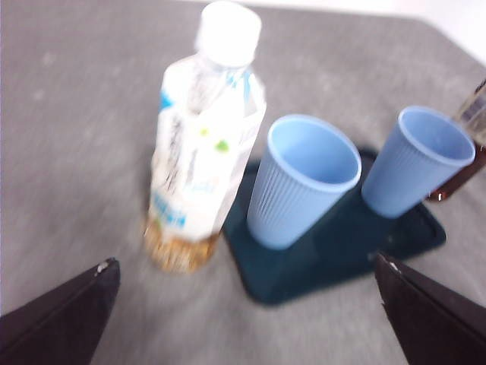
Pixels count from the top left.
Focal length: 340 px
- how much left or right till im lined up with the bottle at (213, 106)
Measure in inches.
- 0.8 inches left
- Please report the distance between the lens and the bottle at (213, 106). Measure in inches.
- 7.3 inches
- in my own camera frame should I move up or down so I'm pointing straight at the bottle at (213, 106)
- up
